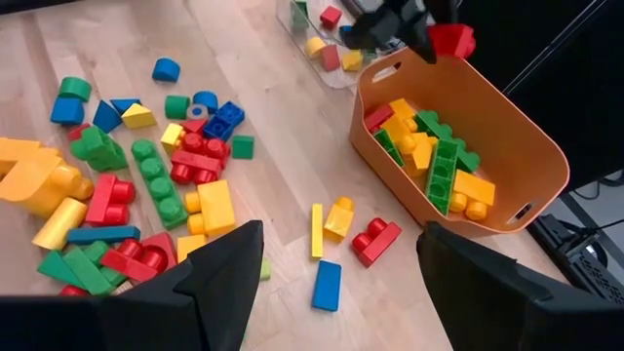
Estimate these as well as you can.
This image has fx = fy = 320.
To get the small green block near [166, 198] centred in the shot as soon as possible, should the camera turn right or left?
A: right
B: left
-> B
Reading the picture downward from its upper edge, which comes last, the blue block near [326, 298] or the small green block near [166, 198]?
A: the small green block
B: the blue block
-> B
Camera's view: is rightward or leftward the way to push the blue block near [326, 298] so it ends up touching the small green block near [166, 198]?
A: rightward
B: leftward
-> B
